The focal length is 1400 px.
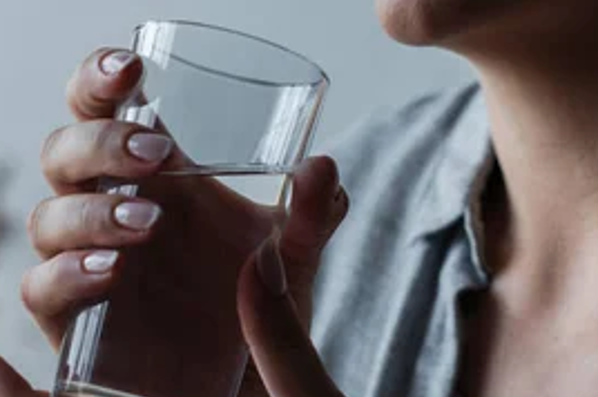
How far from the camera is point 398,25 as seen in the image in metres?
1.03

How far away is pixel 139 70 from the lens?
2.88 feet

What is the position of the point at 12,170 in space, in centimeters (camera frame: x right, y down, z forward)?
(-58, -6, 290)

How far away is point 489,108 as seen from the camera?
124 centimetres

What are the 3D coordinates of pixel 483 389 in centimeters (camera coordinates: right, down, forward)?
(16, 17, 123)

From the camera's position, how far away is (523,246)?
128 cm

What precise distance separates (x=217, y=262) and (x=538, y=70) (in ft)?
1.24

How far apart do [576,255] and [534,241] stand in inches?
1.9

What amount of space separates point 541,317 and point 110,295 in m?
0.50

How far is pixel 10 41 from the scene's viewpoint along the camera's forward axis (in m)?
2.90

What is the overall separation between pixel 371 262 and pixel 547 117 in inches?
11.7

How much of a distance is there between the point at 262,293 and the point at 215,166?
9cm

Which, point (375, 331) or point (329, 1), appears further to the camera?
point (329, 1)

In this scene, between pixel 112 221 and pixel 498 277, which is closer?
pixel 112 221

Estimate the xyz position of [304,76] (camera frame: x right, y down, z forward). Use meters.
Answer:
(0.00, -0.07, 0.86)

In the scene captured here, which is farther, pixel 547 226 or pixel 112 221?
pixel 547 226

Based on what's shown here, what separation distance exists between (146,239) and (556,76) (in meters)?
0.42

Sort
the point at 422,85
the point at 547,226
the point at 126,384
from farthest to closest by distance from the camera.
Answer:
the point at 422,85 > the point at 547,226 > the point at 126,384

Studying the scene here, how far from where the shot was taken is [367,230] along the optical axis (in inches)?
55.9

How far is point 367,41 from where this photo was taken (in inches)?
106

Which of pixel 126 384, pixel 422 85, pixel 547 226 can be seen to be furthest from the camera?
pixel 422 85

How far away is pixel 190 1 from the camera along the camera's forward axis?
284 centimetres

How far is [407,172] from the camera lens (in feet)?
4.78
